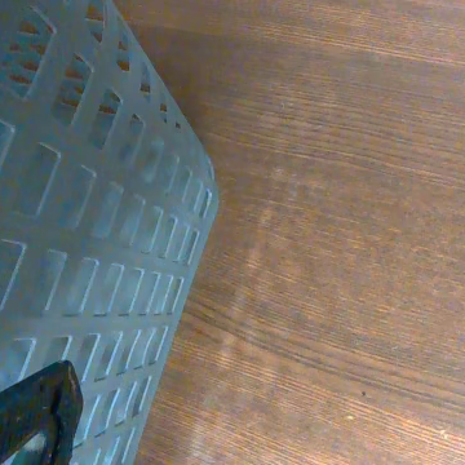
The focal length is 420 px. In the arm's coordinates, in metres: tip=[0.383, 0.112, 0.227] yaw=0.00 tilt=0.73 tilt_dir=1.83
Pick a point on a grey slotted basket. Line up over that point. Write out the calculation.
Grey slotted basket: at (45, 186)
Going straight down, the gripper lands at: (357, 352)
Offset right in the picture ≈ -0.100 m
Offset up in the picture ≈ 0.064 m
Picture right, in the arm's axes = (cos(yaw), sin(yaw)) = (cos(0.00), sin(0.00)) = (1.000, 0.000)
Picture up, in the arm's axes = (-sin(yaw), cos(yaw)) = (0.000, 1.000)
Move = offset right × picture right + offset up × picture up = -0.100 × (1.000, 0.000) + 0.064 × (0.000, 1.000) = (-0.100, 0.064) m
Target = tip + move = (0.383, 0.112) + (-0.100, 0.064) = (0.283, 0.176) m
Length of the move = √((-0.100)² + 0.064²) = 0.119 m
Lined up to begin with (within 0.02 m)? 0.119 ≥ 0.02, so no
